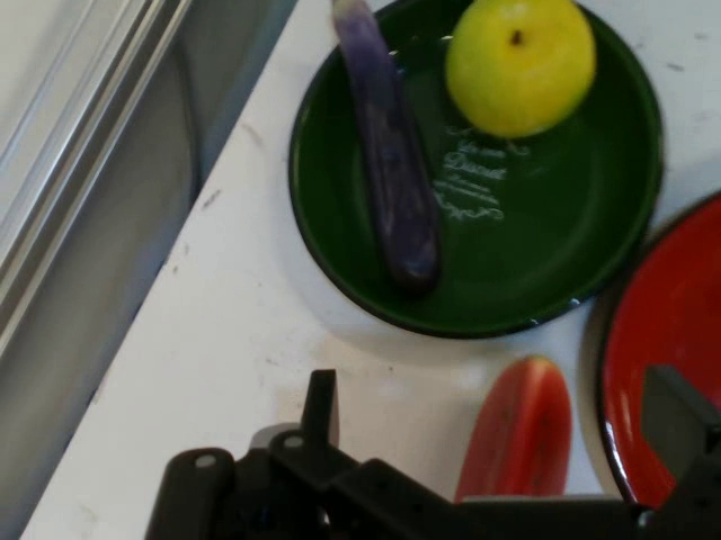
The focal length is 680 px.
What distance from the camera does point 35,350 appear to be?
702mm

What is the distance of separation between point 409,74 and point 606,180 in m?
0.14

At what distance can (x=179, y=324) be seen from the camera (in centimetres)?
46.9

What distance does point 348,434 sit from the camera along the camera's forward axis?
427 mm

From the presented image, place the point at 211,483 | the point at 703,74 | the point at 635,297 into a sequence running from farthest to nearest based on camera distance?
the point at 703,74 > the point at 635,297 > the point at 211,483

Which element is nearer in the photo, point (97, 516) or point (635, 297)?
point (635, 297)

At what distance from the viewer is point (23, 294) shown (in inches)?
21.32

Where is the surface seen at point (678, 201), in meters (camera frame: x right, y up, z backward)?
(0.187, 0.040, -0.405)

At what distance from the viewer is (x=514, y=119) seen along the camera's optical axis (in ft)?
1.27

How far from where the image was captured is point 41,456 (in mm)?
793

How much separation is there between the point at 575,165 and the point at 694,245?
8.6 centimetres

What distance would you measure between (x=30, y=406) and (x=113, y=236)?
202mm

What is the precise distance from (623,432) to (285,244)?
0.24 m

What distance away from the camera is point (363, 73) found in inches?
16.50

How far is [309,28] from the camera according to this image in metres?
0.49

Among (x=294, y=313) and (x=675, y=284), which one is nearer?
(x=675, y=284)

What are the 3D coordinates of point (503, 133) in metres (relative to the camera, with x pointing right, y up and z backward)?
(0.083, 0.080, -0.401)

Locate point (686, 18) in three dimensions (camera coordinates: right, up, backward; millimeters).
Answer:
(201, 155, -424)

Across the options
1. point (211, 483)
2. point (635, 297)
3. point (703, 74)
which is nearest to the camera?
point (211, 483)

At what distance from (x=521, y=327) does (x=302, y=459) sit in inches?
11.20

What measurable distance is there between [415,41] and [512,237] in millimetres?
147

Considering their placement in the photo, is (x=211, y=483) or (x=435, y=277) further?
(x=435, y=277)

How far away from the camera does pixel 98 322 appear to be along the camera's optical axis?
779mm
